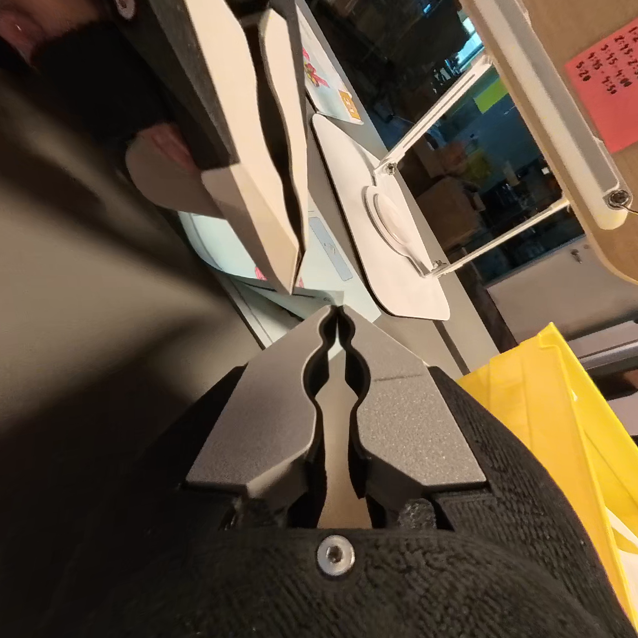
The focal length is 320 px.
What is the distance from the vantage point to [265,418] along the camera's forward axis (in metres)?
0.079

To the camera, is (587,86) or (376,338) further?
(587,86)

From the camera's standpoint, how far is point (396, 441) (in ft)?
0.231

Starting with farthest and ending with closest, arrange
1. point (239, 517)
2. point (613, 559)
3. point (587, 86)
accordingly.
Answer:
point (587, 86) → point (613, 559) → point (239, 517)

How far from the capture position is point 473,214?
2575 mm

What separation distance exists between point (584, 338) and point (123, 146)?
13.743 feet

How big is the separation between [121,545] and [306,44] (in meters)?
0.500

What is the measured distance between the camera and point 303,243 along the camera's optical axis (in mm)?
140

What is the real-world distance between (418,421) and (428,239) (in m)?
0.409

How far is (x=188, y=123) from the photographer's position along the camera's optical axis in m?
0.093

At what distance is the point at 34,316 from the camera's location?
10.7 centimetres

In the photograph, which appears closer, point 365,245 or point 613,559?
point 613,559

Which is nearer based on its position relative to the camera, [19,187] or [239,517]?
[239,517]

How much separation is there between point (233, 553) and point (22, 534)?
0.240ft

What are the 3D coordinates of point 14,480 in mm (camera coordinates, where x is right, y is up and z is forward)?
(-80, -43, 87)

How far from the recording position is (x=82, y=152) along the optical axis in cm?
14.3

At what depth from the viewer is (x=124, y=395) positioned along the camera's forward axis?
0.113 meters

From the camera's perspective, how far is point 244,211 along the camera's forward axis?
0.112 metres

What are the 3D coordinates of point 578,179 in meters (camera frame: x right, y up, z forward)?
(0.186, 0.098, 0.218)

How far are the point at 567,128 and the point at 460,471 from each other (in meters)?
0.264

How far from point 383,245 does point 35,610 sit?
305mm

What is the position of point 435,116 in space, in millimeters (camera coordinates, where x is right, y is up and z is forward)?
(118, 201, 319)

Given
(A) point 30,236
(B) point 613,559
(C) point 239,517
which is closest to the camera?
(C) point 239,517
